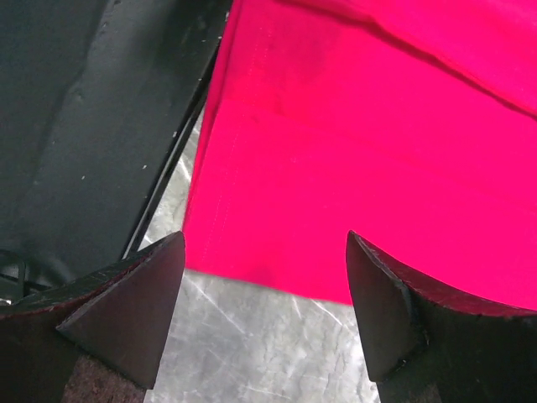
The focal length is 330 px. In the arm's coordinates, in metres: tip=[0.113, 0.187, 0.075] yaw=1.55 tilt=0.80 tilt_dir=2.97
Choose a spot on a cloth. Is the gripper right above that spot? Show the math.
Cloth: at (377, 119)
Where the gripper would land: (252, 219)
Gap right in the picture ≈ 0.084 m
Gap up in the picture ≈ 0.066 m
Picture right, in the arm's axes = (cos(yaw), sin(yaw)) = (cos(1.55), sin(1.55)) = (0.021, 1.000)
Picture up, in the arm's axes = (-sin(yaw), cos(yaw)) = (-1.000, 0.021)
Move = gap right * picture right + gap up * picture up = 0.084 * (0.021, 1.000) + 0.066 * (-1.000, 0.021) = (-0.064, 0.085) m
Target = tip + move = (0.113, 0.187) + (-0.064, 0.085) = (0.049, 0.272) m
Distance to move = sqrt((-0.064)^2 + 0.085^2) = 0.106 m
Lined up (within 0.02 m)? 0.106 >= 0.02, so no
